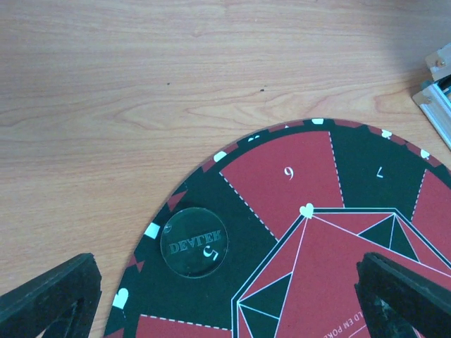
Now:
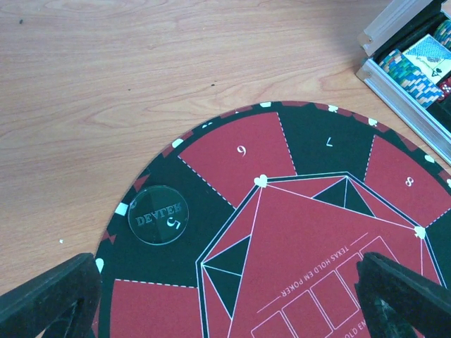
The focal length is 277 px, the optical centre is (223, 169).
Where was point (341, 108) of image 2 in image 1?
[394, 134]
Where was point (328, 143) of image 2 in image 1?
[378, 173]
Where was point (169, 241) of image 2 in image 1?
[204, 274]
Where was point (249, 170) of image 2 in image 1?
[295, 197]
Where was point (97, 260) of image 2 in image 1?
[121, 289]
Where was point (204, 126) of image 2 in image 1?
[250, 139]
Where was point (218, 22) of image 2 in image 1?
[272, 14]
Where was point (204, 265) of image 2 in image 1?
[240, 304]
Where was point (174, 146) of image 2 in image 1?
[216, 159]
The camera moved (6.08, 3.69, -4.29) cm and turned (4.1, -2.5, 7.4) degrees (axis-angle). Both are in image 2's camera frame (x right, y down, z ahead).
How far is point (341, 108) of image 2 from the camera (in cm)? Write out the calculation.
In image 1: (394, 134)
Lens distortion: small
With the camera's turn undone = (394, 134) rotated by (-4.1, 2.5, -7.4) degrees = (405, 130)
Shift in x = 405 − 341 = 64 px
Pixels from centre = 405 − 223 = 182 px
Depth = (focal length × move right − pixels from centre × move ahead) ÷ shift = (277 × 6.08 − 182 × (-4.29)) ÷ 64 = (1684.16 − (-780.78)) ÷ 64 = 2464.94 ÷ 64 = 38.5 cm
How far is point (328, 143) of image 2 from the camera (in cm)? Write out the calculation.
In image 1: (378, 173)
Lens distortion: small
With the camera's turn undone = (378, 173) rotated by (-4.1, 2.5, -7.4) degrees = (395, 172)
Shift in x = 395 − 328 = 67 px
Pixels from centre = 395 − 223 = 172 px
Depth = (focal length × move right − pixels from centre × move ahead) ÷ shift = (277 × 6.08 − 172 × (-4.29)) ÷ 67 = (1684.16 − (-737.88)) ÷ 67 = 2422.04 ÷ 67 = 36.1 cm
